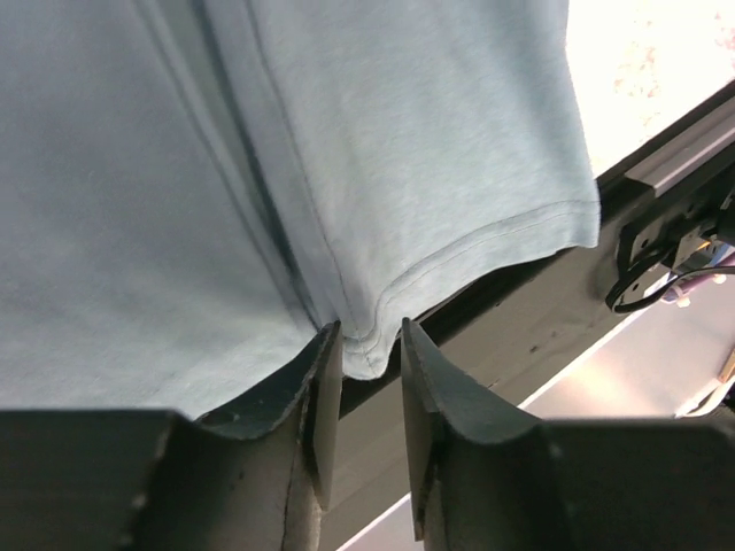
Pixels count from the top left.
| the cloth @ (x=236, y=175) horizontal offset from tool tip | Left: 3.3 centimeters. |
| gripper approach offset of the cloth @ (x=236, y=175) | 1.0 centimeters. |
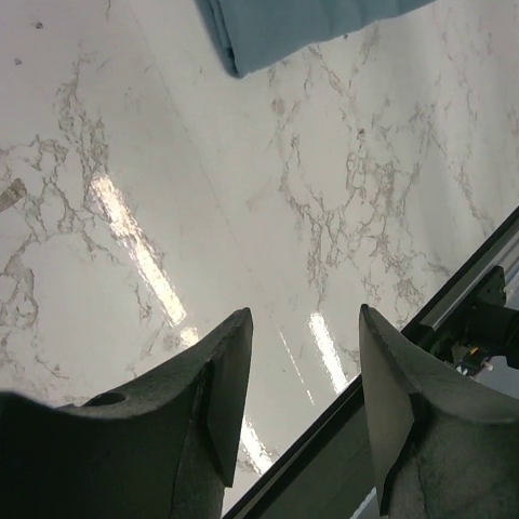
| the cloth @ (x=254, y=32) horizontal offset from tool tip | Left: 3.5 centimeters. |
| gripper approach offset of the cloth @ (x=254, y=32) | 22.7 centimeters. |
